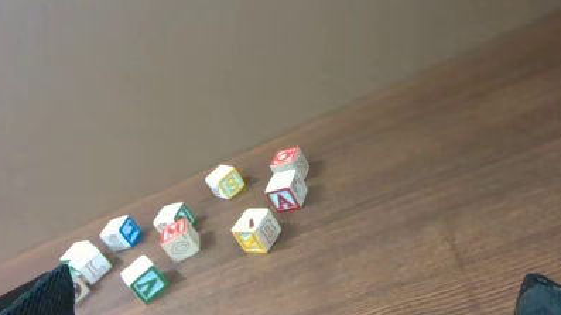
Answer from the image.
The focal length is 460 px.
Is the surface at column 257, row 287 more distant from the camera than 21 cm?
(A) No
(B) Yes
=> (B) Yes
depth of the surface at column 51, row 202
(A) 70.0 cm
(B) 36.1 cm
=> (A) 70.0 cm
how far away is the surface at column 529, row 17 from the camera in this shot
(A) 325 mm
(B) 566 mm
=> (B) 566 mm
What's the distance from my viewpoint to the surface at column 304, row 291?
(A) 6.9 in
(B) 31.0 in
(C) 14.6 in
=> (C) 14.6 in
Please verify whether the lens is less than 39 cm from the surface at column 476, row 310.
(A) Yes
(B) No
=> (A) Yes
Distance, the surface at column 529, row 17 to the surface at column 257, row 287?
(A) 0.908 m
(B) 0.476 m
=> (B) 0.476 m
